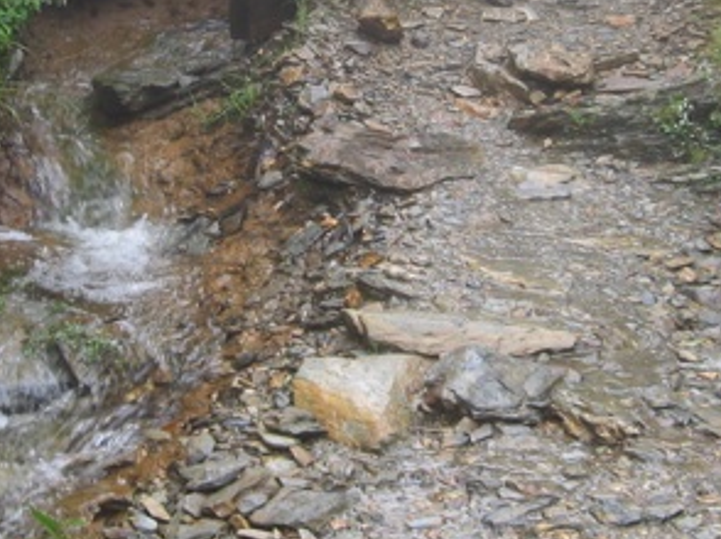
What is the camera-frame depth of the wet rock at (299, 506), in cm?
451.6
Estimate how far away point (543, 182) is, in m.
6.64
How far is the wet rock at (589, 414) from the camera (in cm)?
492.6
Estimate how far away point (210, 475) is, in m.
4.80
